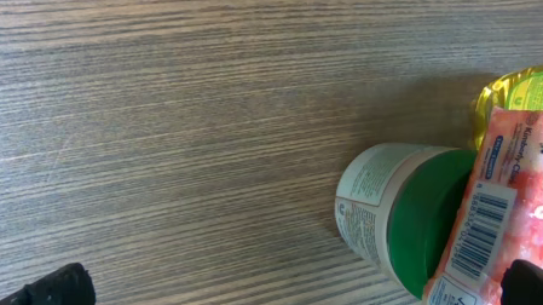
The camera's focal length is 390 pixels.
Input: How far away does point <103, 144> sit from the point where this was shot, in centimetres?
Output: 18.6
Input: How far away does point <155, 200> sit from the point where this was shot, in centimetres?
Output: 19.3
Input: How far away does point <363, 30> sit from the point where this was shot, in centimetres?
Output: 21.1
